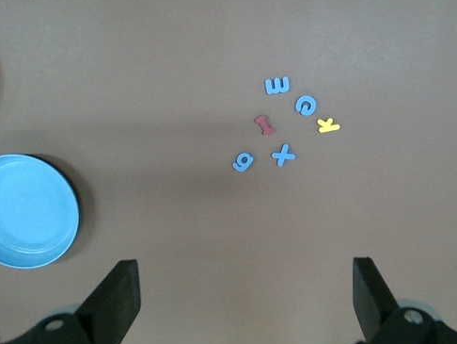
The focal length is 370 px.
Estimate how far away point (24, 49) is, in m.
0.582
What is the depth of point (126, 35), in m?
0.575
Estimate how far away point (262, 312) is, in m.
0.639
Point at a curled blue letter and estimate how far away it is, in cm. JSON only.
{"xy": [244, 158], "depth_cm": 59.8}
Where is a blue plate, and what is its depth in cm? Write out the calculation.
Position in the image: (23, 209)
Endpoints: (23, 155), (23, 268)
Apparent size = 268 − 155 = 113 px
Physical size ≈ 19.4 cm
Depth = focal length × physical size / apparent size = 370 × 19.4 / 113 = 63.5 cm
